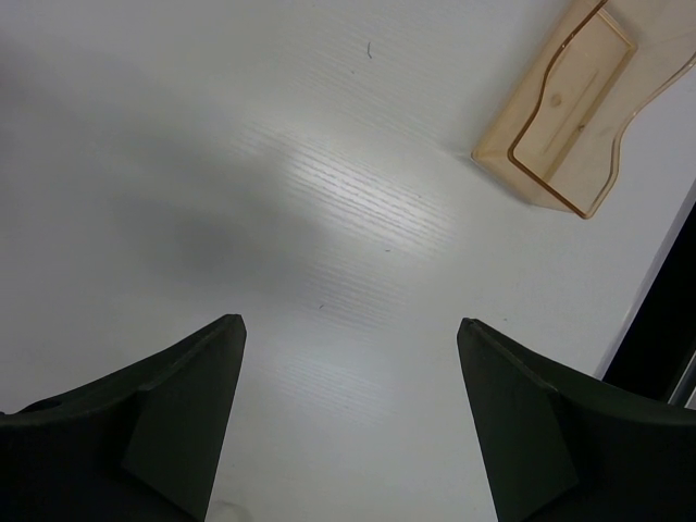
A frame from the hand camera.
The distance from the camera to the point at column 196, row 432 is 10 cm.
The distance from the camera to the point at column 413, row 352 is 36 cm.
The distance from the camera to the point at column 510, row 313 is 37 cm.
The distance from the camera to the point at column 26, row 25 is 26 cm.
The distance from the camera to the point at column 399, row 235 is 33 cm.
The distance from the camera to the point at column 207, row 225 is 31 cm.
